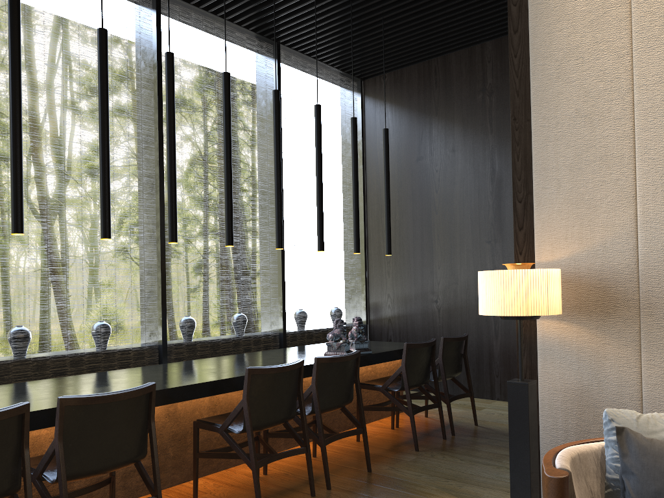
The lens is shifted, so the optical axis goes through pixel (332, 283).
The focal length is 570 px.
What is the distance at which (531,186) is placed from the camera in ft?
9.72

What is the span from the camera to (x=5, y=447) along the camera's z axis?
2.25 meters

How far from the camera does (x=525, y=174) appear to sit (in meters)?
2.97

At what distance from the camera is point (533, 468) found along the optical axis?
2683mm

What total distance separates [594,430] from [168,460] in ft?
8.28

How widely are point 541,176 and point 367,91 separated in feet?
16.0

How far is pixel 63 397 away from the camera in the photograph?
7.87 ft

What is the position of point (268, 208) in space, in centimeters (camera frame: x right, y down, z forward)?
(-68, -80, 616)

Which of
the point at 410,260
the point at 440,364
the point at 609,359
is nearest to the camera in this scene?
the point at 609,359

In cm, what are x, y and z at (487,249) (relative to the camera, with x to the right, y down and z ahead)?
(171, -36, 631)

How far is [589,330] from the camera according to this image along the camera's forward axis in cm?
278

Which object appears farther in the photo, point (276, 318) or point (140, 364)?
point (276, 318)

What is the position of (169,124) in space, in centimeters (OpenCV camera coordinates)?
(-107, -105, 378)

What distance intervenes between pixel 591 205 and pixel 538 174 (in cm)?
31

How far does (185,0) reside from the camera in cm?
529

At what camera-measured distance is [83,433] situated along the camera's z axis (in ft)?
8.17

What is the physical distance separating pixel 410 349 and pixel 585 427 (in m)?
1.80

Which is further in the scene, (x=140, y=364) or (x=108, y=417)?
(x=140, y=364)

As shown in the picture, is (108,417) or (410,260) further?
(410,260)

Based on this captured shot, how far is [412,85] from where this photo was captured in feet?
22.7

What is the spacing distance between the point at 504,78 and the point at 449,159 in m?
1.02

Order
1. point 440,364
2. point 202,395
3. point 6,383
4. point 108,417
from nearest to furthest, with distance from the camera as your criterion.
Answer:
point 108,417 < point 202,395 < point 6,383 < point 440,364

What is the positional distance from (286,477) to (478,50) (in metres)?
5.02
